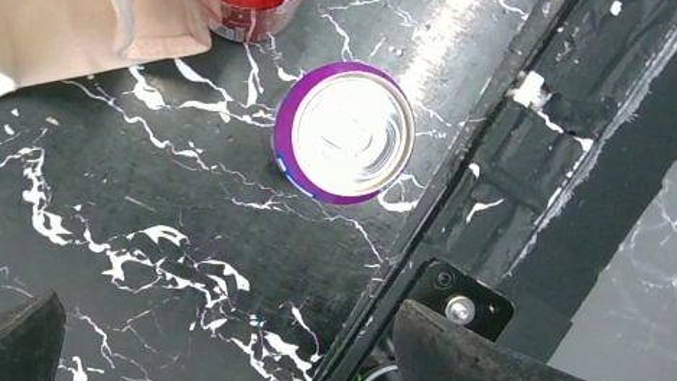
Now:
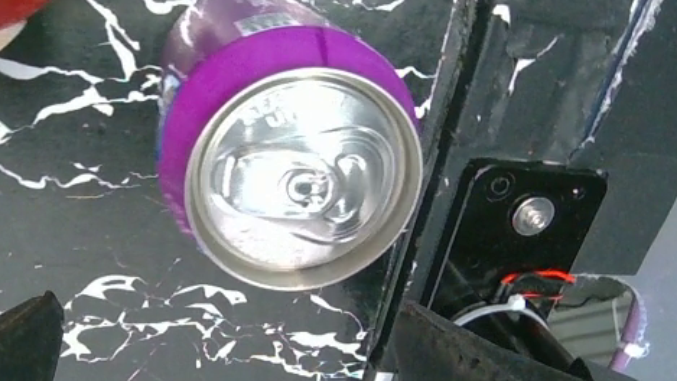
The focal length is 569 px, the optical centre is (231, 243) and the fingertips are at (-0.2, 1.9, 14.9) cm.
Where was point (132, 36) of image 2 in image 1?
[261, 84]
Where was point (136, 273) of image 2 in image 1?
[187, 233]
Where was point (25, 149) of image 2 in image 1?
[165, 119]
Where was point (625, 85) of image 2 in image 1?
[537, 247]
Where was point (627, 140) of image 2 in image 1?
[532, 286]
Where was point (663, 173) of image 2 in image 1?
[551, 322]
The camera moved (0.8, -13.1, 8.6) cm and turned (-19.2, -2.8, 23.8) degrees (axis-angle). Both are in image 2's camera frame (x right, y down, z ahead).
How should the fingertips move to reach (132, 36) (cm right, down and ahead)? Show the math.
Same point in image 1: (261, 84)
Lens distortion: small
Corrected for the turn = (261, 84) rotated by (19.2, 2.8, -23.8) degrees = (174, -151)
Parallax in y = -151 − 36 = -187 px
Pixels from centre = -151 − 243 = -394 px
Depth = (focal length × move down − pixels from centre × move ahead) ÷ parallax = (569 × (-13.1) − (-394) × 8.6) ÷ (-187) = (-7453.9 − (-3388.4)) ÷ (-187) = -4065.5 ÷ (-187) = 21.7 cm
Right of the camera = (x − centre x) × depth ÷ focal length = (132 − 231) × 21.7 ÷ 569 = -3.8 cm
Down from the camera = (y − centre y) × depth ÷ focal length = (36 − 243) × 21.7 ÷ 569 = -7.9 cm
From the fingertips = (right, down, depth) − fingertips = (-3.8, -7.9, 21.7) − (-0.2, 1.9, 14.9) = (-3.6, -9.8, 6.8) cm
If I closed now, would that point be between the fingertips? no
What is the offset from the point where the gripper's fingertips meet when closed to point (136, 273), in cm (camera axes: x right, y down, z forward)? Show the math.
Same point in image 1: (187, 233)
Lens distortion: small
Corrected for the turn = (187, 233) rotated by (19.2, 2.8, -23.8) degrees = (171, 54)
Parallax in y = 54 − 273 = -219 px
Pixels from centre = 54 − 243 = -189 px
Depth = (focal length × move down − pixels from centre × move ahead) ÷ parallax = (569 × (-13.1) − (-189) × 8.6) ÷ (-219) = (-7453.9 − (-1625.4)) ÷ (-219) = -5828.5 ÷ (-219) = 26.6 cm
Right of the camera = (x − centre x) × depth ÷ focal length = (136 − 231) × 26.6 ÷ 569 = -4.4 cm
Down from the camera = (y − centre y) × depth ÷ focal length = (273 − 243) × 26.6 ÷ 569 = 1.4 cm
From the fingertips = (right, down, depth) − fingertips = (-4.4, 1.4, 26.6) − (-0.2, 1.9, 14.9) = (-4.2, -0.5, 11.7) cm
If I closed now, would that point be between the fingertips? no
